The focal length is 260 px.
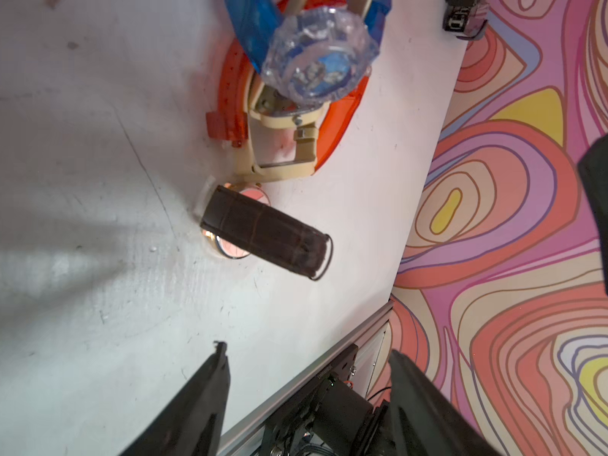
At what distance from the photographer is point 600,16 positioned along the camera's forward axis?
1.277 feet

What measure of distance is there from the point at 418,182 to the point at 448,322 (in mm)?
279

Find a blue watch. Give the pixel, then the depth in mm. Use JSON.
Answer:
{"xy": [316, 67], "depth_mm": 93}

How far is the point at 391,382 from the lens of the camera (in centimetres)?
9.3

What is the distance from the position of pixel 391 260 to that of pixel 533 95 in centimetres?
36.3

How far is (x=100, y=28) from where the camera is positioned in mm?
79

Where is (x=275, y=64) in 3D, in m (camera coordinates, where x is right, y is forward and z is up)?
(-0.010, 0.090, 0.055)

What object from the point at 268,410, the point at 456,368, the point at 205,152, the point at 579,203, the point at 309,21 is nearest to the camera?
the point at 309,21

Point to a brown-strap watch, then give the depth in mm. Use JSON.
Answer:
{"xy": [263, 232], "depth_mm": 97}

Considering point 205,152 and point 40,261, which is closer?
point 40,261

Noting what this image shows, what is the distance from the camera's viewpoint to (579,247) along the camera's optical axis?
402 millimetres

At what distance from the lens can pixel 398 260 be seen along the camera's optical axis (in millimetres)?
482

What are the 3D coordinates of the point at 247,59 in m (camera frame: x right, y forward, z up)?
(-0.023, 0.103, 0.064)

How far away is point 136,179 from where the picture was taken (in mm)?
99

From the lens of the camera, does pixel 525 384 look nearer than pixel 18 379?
No

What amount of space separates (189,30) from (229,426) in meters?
0.242

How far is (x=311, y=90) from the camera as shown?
0.101 metres

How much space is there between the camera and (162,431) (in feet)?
0.207

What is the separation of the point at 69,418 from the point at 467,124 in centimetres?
62.8
